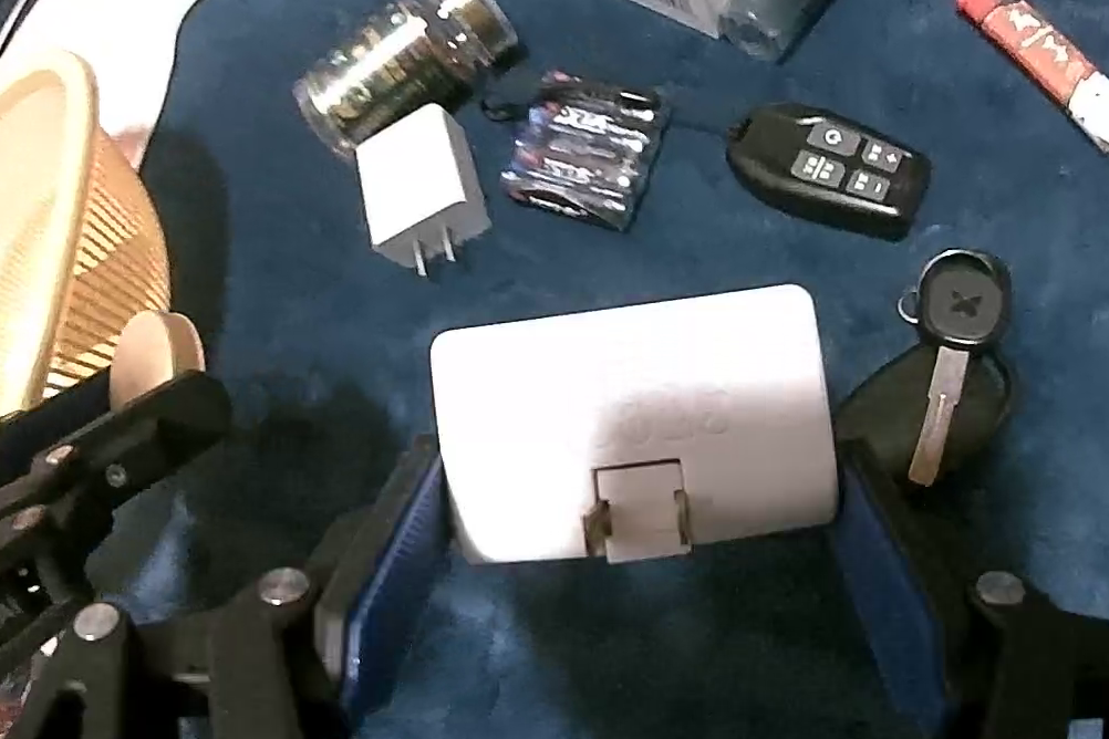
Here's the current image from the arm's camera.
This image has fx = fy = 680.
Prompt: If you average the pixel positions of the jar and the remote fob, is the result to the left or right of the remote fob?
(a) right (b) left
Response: b

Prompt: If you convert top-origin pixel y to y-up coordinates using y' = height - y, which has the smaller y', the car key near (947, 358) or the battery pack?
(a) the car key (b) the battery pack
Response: a

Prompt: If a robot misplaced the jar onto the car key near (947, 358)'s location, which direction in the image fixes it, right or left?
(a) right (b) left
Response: b

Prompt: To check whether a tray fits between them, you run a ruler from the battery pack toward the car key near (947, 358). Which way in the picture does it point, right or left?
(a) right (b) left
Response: a

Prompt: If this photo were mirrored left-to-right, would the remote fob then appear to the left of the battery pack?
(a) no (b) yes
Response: b

